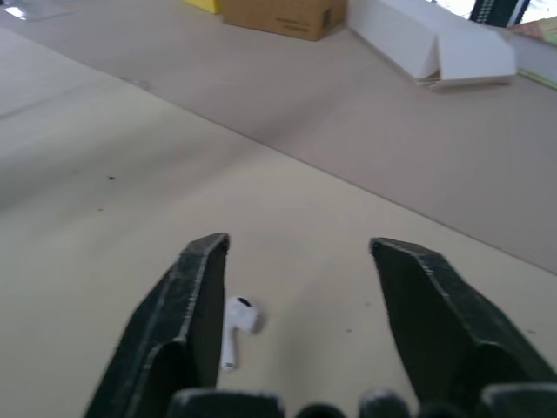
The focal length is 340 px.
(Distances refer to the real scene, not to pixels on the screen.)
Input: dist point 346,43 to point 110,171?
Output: about 337 mm
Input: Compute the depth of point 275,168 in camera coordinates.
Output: about 250 mm
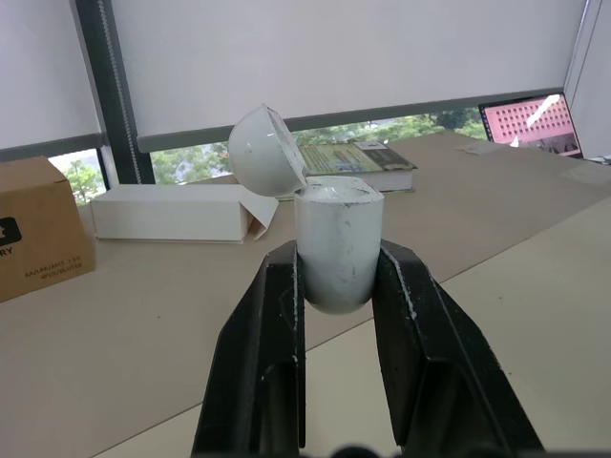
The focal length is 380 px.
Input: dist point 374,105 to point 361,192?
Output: about 855 mm
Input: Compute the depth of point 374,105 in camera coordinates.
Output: about 876 mm
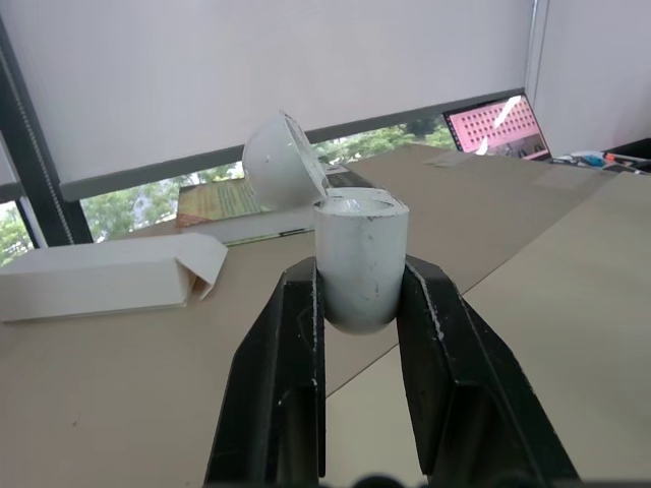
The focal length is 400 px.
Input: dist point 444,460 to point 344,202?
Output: about 52 mm
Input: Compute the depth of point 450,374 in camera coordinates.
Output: about 61 mm
